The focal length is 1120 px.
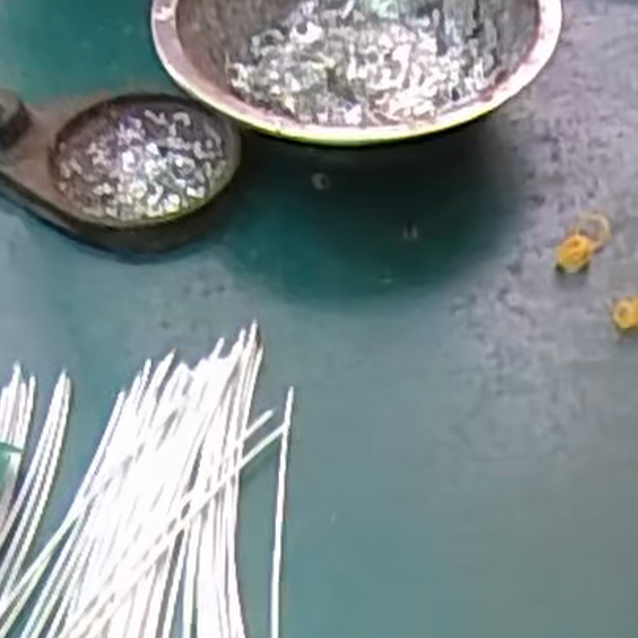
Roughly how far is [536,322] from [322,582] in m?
0.103

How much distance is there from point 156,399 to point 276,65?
0.438ft

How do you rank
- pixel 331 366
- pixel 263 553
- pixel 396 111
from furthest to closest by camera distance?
pixel 396 111
pixel 331 366
pixel 263 553

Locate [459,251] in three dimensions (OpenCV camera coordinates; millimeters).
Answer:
(44, -21, 348)

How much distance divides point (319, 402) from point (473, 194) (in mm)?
95

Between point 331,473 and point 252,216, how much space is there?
9.5 cm

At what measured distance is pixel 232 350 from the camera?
1.071 feet

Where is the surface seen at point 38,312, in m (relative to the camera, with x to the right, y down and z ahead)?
(-0.085, -0.002, 0.353)

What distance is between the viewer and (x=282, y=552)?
11.38 inches

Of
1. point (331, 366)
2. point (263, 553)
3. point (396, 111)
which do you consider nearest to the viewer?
point (263, 553)

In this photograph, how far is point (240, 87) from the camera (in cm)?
38.5

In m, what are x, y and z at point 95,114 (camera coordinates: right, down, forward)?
(-0.074, -0.068, 0.384)

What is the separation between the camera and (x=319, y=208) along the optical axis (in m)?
0.364

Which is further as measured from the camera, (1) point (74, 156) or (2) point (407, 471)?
(1) point (74, 156)

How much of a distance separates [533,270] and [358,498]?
0.310 feet

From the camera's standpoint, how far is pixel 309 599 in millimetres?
282

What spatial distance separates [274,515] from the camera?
29.6 cm

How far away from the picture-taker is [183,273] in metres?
0.348

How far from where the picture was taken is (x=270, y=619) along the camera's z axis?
0.276 meters

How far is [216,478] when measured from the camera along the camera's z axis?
0.977 ft

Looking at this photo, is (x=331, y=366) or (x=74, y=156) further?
(x=74, y=156)
